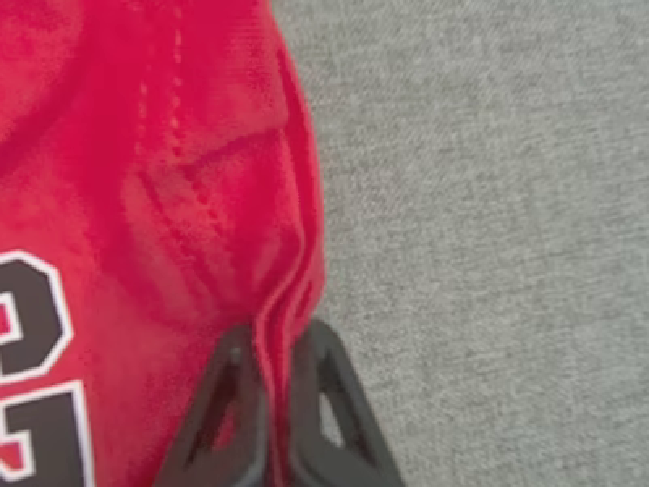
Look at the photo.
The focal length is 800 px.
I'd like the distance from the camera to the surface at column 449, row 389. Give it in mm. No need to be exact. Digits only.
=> 140
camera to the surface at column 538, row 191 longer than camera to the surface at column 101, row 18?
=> yes
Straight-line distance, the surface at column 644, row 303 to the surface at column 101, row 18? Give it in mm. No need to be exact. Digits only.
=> 107
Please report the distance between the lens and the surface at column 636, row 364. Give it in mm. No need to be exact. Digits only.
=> 150
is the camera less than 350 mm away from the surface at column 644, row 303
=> yes
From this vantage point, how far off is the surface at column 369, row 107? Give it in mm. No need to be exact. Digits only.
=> 142
